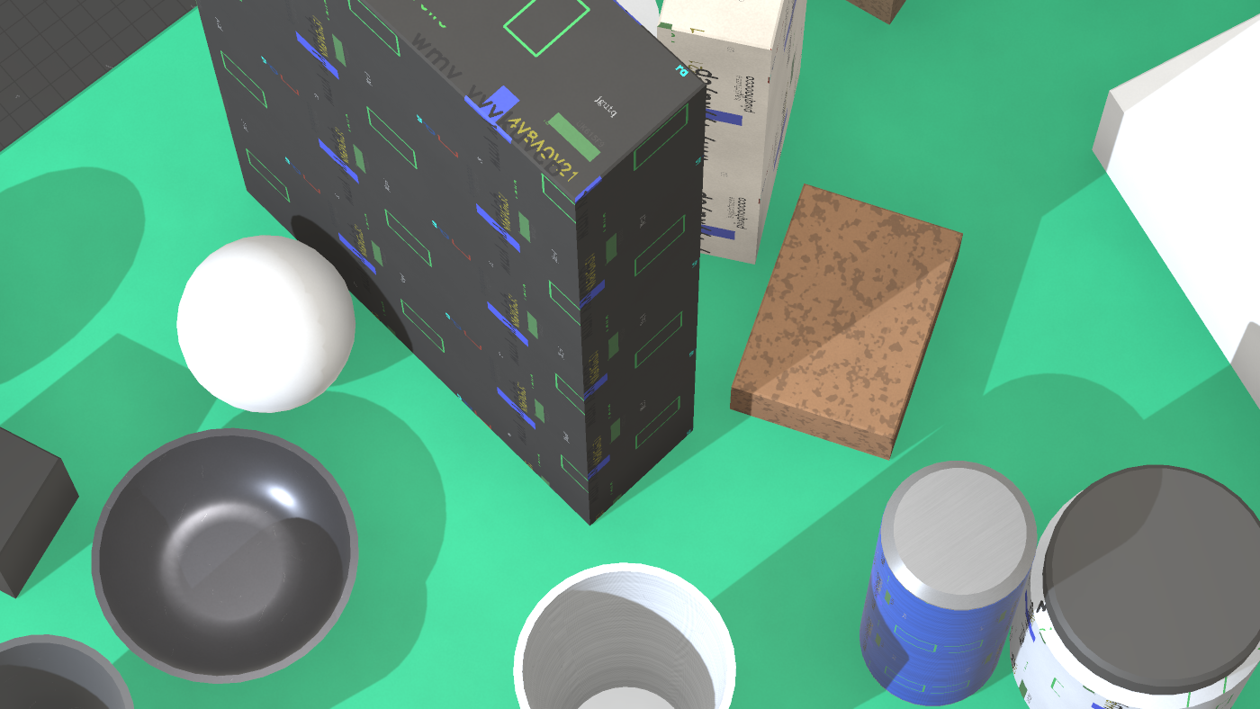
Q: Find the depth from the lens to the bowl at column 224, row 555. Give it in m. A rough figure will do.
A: 1.3 meters.
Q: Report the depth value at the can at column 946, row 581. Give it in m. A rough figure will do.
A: 1.2 meters.
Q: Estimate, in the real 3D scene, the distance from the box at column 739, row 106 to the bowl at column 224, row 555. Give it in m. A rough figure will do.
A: 0.3 meters.
